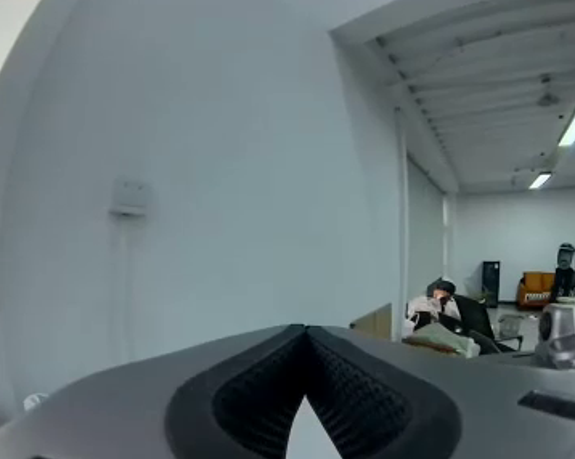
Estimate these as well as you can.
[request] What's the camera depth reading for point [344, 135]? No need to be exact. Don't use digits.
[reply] One hundred twenty-one centimetres
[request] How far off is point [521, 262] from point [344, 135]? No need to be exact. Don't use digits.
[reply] Five hundred fifty-seven centimetres
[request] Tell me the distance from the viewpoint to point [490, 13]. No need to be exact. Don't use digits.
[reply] Eighty-eight centimetres
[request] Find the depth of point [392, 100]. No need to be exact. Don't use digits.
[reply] One hundred eighty-one centimetres
